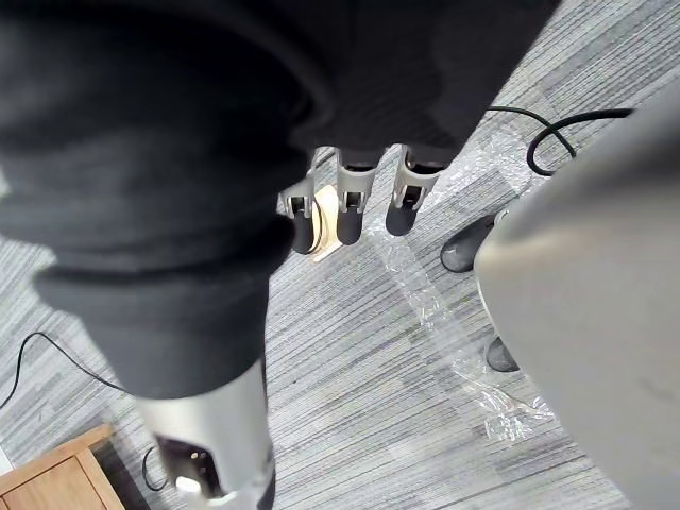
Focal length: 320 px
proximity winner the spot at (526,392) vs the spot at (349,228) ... spot at (349,228)
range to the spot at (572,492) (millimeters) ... 559
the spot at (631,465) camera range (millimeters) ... 129
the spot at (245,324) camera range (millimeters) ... 63
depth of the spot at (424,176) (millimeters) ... 134
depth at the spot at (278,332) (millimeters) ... 708
